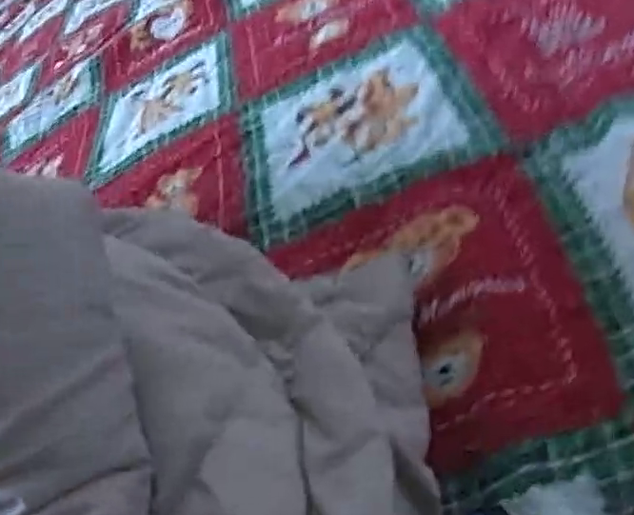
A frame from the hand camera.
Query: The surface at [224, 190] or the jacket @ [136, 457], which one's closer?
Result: The jacket @ [136, 457]
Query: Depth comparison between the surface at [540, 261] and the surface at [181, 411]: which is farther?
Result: The surface at [540, 261]
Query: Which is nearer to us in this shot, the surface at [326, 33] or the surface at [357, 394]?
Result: The surface at [357, 394]
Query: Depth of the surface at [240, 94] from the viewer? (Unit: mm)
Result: 265 mm
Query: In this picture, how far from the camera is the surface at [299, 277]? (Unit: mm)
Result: 178 mm
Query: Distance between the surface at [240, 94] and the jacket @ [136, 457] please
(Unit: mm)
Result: 206 mm
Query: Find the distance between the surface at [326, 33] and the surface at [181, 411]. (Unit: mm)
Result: 215 mm
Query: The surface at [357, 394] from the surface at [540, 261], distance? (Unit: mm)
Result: 65 mm
